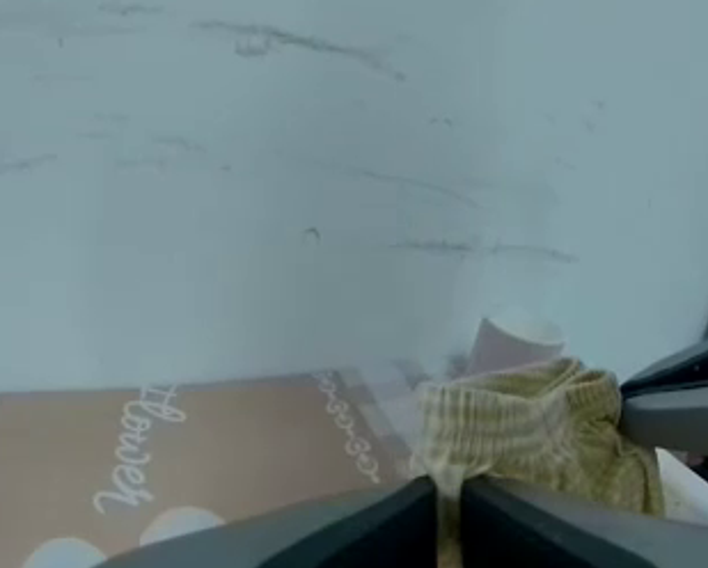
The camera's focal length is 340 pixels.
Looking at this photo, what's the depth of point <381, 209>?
around 31.1 cm
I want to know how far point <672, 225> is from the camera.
around 48.2 cm
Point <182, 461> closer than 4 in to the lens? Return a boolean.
false
